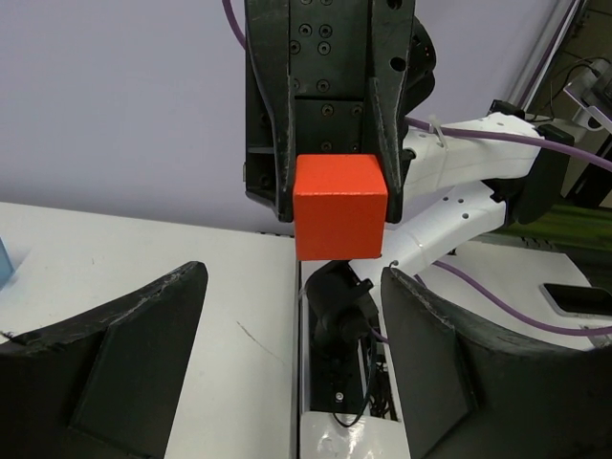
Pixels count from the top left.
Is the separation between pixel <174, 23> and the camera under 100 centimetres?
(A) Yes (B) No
A

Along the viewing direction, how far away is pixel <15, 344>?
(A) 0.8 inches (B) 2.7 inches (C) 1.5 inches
B

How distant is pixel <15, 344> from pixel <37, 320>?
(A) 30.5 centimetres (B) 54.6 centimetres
B

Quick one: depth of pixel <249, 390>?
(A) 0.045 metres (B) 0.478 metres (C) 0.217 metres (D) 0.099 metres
B

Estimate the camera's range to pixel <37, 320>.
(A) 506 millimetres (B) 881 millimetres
A

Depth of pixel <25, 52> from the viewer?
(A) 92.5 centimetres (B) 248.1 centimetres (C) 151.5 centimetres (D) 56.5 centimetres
D

